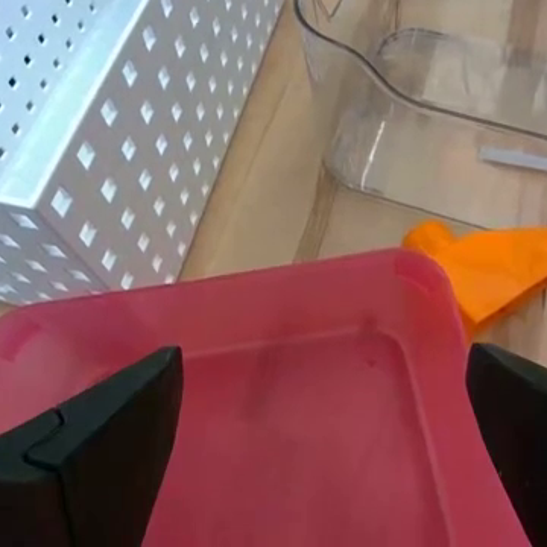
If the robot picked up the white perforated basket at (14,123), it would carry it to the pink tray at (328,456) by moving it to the right in the frame.
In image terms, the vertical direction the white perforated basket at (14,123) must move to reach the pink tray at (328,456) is down.
